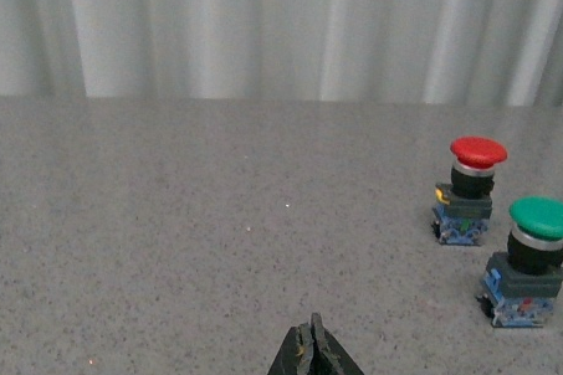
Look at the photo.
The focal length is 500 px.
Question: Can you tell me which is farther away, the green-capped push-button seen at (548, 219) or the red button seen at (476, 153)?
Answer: the red button

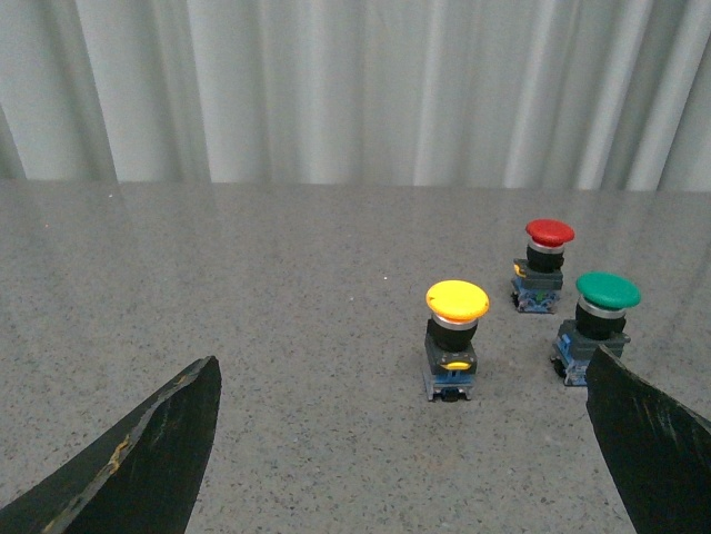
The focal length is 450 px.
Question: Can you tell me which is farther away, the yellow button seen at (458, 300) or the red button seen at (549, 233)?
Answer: the red button

